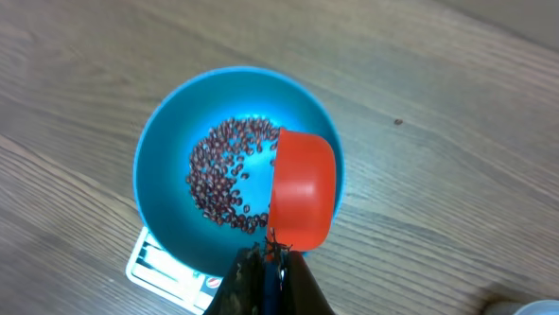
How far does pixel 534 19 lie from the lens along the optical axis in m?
0.353

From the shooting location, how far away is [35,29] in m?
0.369

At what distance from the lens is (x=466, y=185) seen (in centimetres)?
33.4

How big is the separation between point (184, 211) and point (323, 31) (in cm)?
25.4

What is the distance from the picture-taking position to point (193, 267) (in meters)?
0.231

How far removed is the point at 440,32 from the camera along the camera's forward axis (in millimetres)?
357

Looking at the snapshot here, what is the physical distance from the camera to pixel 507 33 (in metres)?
0.354

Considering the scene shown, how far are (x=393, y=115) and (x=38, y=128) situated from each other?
0.410 m

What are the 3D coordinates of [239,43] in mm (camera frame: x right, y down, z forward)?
(-47, -135, 361)

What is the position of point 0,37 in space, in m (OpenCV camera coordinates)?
(-0.340, -0.146, 0.369)

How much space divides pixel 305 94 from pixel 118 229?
254mm

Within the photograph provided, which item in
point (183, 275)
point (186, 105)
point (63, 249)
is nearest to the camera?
point (186, 105)

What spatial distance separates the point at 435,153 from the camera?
0.339m

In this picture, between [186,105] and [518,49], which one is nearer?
[186,105]

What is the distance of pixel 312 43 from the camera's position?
359 mm

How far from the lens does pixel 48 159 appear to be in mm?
348

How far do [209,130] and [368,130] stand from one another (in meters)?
0.174

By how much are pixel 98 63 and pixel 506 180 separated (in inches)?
19.07

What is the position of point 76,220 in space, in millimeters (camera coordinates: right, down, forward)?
(-226, 70, 339)

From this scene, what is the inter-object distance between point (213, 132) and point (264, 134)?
0.050m

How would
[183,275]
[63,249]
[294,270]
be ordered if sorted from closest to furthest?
[294,270], [183,275], [63,249]

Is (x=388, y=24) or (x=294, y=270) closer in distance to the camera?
(x=294, y=270)

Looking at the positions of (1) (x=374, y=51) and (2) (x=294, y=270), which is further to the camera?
(1) (x=374, y=51)
